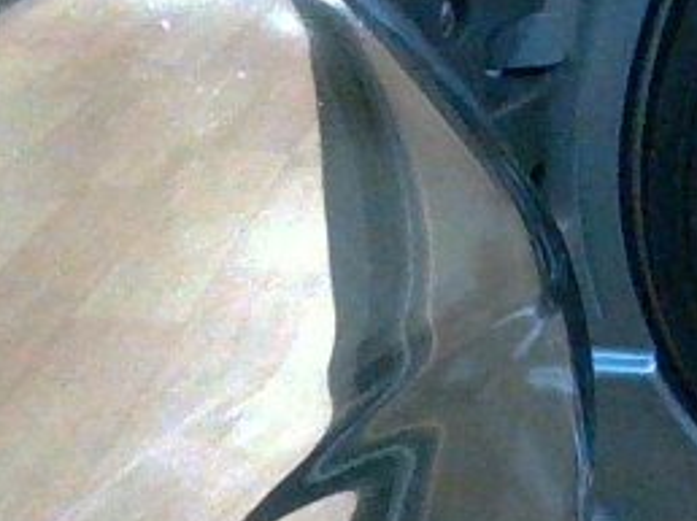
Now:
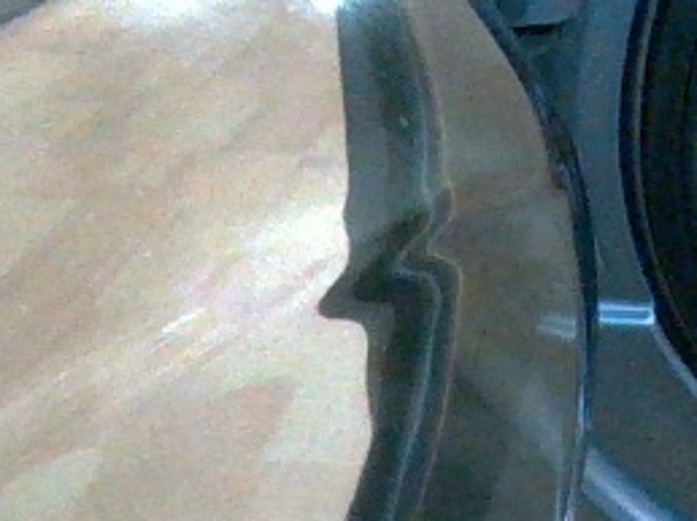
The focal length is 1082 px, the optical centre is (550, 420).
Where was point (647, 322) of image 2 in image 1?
[647, 370]
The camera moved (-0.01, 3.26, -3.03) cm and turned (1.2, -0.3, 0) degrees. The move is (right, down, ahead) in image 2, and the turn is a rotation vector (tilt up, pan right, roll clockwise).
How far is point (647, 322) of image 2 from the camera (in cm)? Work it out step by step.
Same point in image 1: (647, 370)
Lens distortion: small
Without the rotation = (647, 370) rotated by (-1.2, 0.3, 0) degrees = (653, 393)
Parallax in y = 393 - 322 = 71 px
Pixels from centre = 393 - 420 = -27 px
Depth = (focal length * move down - pixels from centre * move ahead) / parallax = (1082 * 3.26 - (-27) * (-3.03)) / 71 = (3527.32 - 81.81) / 71 = 3445.51 / 71 = 48.5 cm
